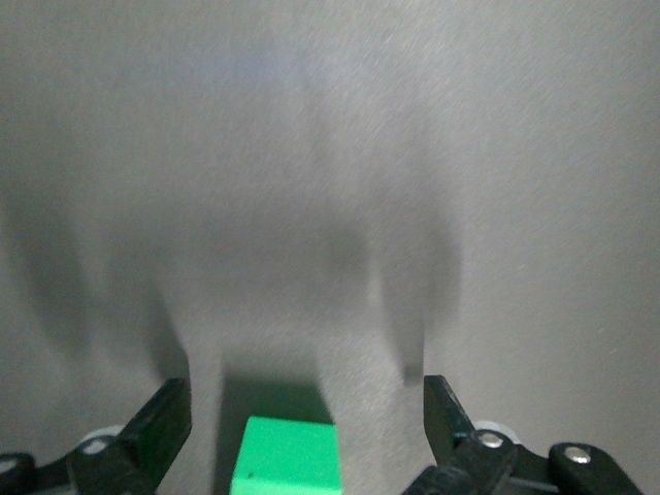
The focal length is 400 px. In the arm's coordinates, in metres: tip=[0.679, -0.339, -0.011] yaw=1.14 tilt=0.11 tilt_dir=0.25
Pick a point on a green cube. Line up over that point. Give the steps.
Green cube: pixel (290, 454)
Spot straight below the gripper: (308, 403)
Error right in the picture ~ -0.007 m
Error up in the picture ~ -0.002 m
Picture right, in the arm's axes = (cos(yaw), sin(yaw)) = (cos(1.14), sin(1.14)) = (0.418, 0.909)
Picture up, in the arm's axes = (-sin(yaw), cos(yaw)) = (-0.909, 0.418)
Move = error right * picture right + error up * picture up = -0.007 * (0.418, 0.909) + (-0.002) * (-0.909, 0.418) = (-0.001, -0.007) m
Goal = tip + move = (0.679, -0.339) + (-0.001, -0.007) = (0.678, -0.346) m
Length of the move = sqrt((-0.001)**2 + (-0.007)**2) = 0.007 m
Lined up before the move (within 0.02 m)? 0.007 < 0.02, so yes
